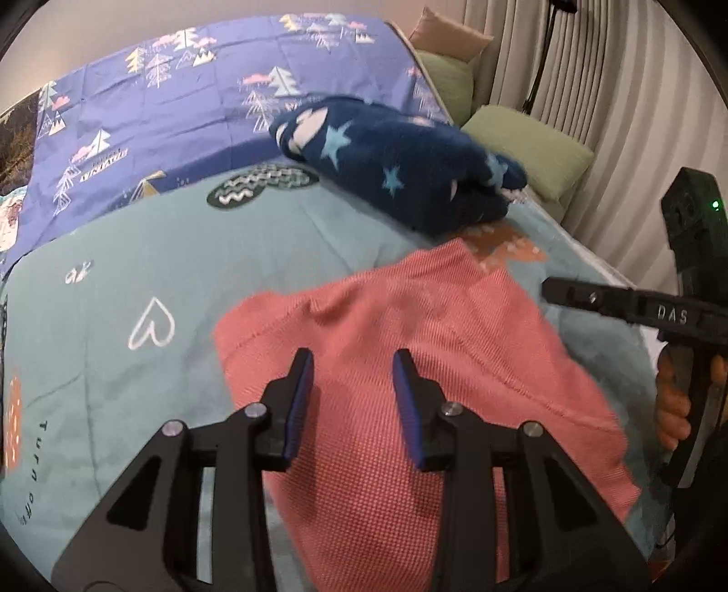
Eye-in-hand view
* **depth reading for the spot at pixel (139, 249):** 22 cm
* **deeper of the spot at pixel (306, 139) and the spot at pixel (446, 414):** the spot at pixel (306, 139)
* **nearest pick (the spot at pixel (565, 201), the spot at pixel (287, 427)):** the spot at pixel (287, 427)
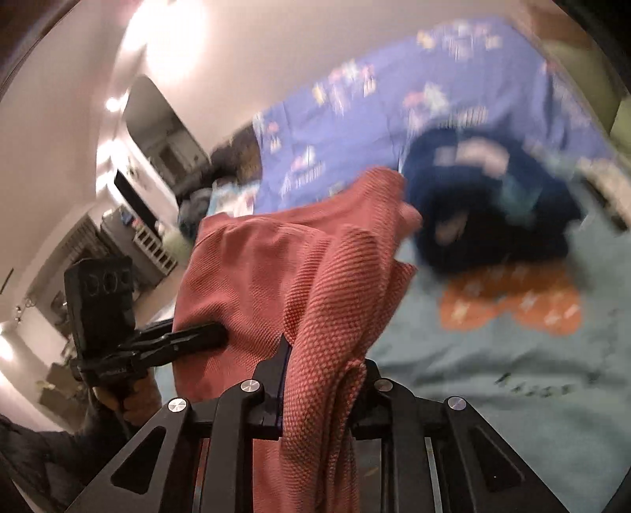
* **depth reading for the spot at pixel (281, 84):** 103 cm
* **deeper of the spot at pixel (165, 257) and the spot at pixel (247, 123):** the spot at pixel (165, 257)
* **nearest pick (the spot at pixel (151, 214), the spot at pixel (442, 355)):** the spot at pixel (442, 355)
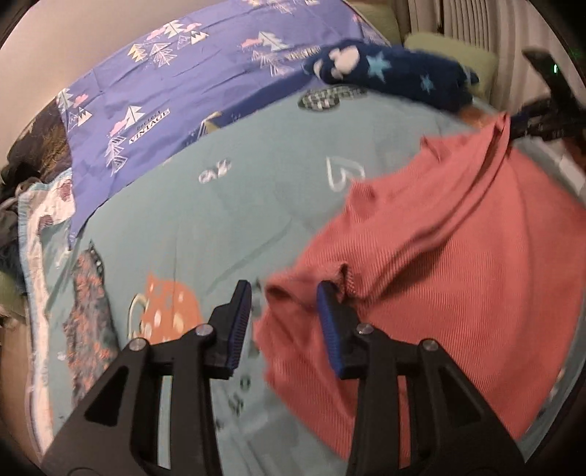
* **depth reading for the spot at pixel (261, 353):** 14 cm
* **deeper of the spot at pixel (262, 178) and the spot at pixel (139, 66):** the spot at pixel (139, 66)
* **nearest pick (the spot at pixel (316, 259), the spot at pixel (359, 355)):** the spot at pixel (359, 355)
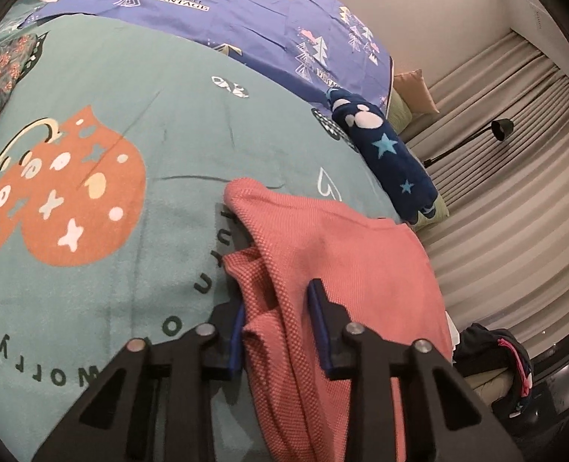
* **depth reading for the spot at pixel (190, 98):** 17 cm
* **deeper of the spot at pixel (447, 160) and the spot at pixel (128, 252):** the spot at pixel (447, 160)
* **nearest pick (the spot at pixel (230, 228), the spot at pixel (236, 406)):** the spot at pixel (236, 406)
